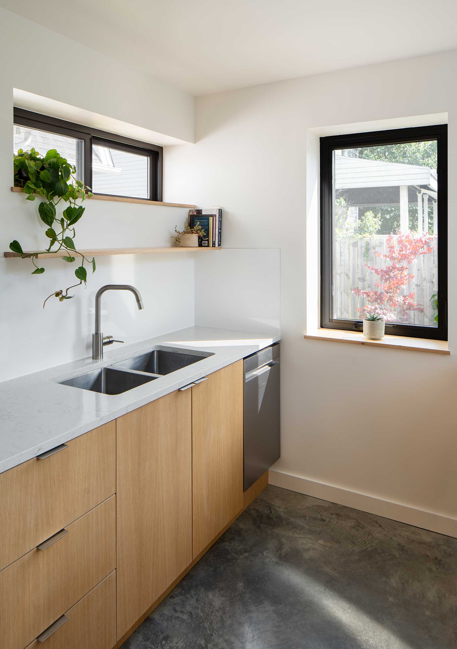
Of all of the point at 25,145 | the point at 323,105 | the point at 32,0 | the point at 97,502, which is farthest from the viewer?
the point at 323,105

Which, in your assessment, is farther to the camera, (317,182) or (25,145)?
(317,182)

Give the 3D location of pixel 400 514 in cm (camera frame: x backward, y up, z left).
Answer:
(-255, -106, -96)

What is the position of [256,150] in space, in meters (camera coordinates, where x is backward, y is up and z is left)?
(-2.78, 1.06, -0.17)

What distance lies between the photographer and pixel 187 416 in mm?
1951

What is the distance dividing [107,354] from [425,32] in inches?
83.9

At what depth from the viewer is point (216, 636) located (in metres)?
1.78

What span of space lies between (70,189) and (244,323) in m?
1.37

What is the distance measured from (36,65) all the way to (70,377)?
136 cm

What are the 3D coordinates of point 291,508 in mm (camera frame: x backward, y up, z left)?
(-2672, -1078, -369)

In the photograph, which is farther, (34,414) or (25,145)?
(25,145)

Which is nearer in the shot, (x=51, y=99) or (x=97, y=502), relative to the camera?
(x=97, y=502)

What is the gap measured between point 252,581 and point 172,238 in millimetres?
1957

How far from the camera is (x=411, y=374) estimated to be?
2.48 metres

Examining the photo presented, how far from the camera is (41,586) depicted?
1.31 meters

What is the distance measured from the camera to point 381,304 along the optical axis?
108 inches

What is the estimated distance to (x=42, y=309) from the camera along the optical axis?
81.6 inches

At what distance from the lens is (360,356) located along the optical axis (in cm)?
261

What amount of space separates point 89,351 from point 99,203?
760mm

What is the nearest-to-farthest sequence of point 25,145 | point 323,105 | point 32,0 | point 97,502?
point 97,502 → point 32,0 → point 25,145 → point 323,105

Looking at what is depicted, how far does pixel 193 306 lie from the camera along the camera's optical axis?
3168 mm

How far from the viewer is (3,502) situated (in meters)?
1.19

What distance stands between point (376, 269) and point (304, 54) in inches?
48.3
